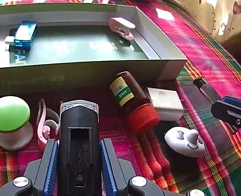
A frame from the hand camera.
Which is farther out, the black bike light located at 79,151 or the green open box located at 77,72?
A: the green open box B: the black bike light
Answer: A
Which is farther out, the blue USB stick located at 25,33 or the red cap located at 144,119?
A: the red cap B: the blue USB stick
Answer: B
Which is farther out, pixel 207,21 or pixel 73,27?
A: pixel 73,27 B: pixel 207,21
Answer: B
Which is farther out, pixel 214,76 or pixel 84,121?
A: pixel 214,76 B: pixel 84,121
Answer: A
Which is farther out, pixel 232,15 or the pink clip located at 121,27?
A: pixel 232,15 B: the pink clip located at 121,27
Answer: A
